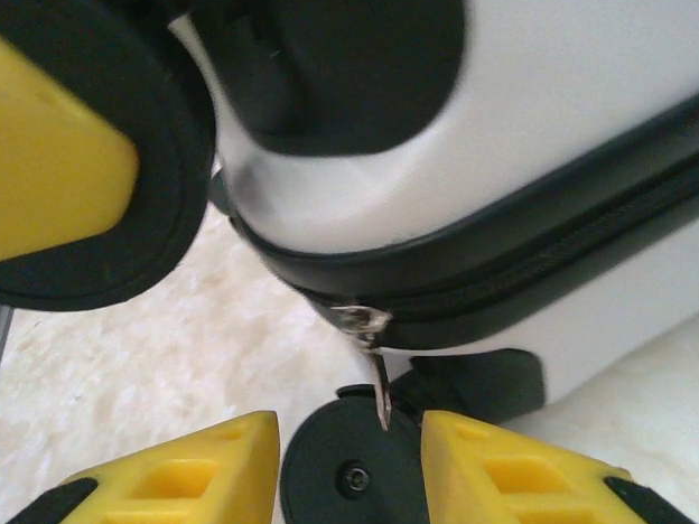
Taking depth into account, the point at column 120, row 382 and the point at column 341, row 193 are 27 centimetres apart.
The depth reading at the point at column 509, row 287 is 10 centimetres.
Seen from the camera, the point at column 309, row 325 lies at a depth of 27 centimetres.
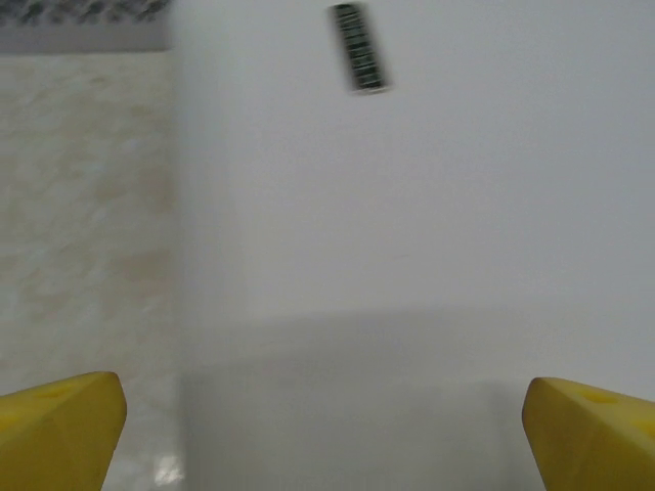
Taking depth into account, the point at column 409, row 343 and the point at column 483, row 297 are 3 centimetres apart.
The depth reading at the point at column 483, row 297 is 13 centimetres.
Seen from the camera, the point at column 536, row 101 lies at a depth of 16 centimetres.
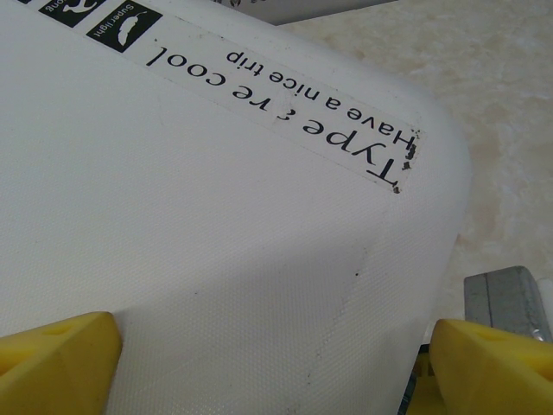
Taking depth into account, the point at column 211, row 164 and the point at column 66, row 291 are 6 centimetres apart.
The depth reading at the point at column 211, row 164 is 12 centimetres.
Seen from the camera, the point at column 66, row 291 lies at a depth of 10 centimetres.
